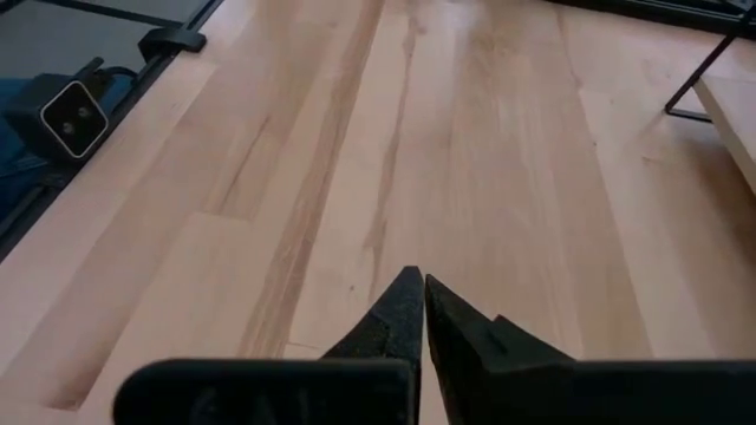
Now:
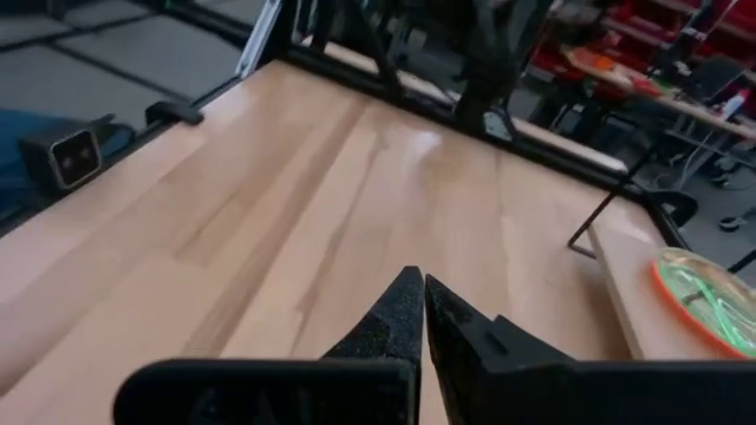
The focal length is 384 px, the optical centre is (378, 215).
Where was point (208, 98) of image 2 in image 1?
[206, 13]
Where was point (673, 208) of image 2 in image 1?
out of view
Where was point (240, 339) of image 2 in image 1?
[309, 294]
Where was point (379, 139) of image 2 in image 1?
[413, 22]
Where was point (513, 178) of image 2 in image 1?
[583, 39]
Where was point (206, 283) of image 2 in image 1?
[258, 236]
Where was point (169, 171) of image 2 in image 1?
[185, 113]
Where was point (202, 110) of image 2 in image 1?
[202, 29]
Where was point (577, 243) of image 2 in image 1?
[678, 106]
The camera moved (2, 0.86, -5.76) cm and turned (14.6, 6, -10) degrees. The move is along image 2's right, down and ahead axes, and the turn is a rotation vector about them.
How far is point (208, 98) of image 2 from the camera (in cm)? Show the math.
Same point in image 1: (206, 13)
Lens distortion: small
Corrected for the turn = (206, 13) rotated by (-14.6, -6, 10) degrees = (204, 91)
Parallax in y = 91 - 98 = -7 px, too small to triangulate
Depth by eye: about 51.1 cm
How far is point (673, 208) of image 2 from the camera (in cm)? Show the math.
Same point in image 1: out of view, so can't triangulate
Depth by eye: about 68.7 cm
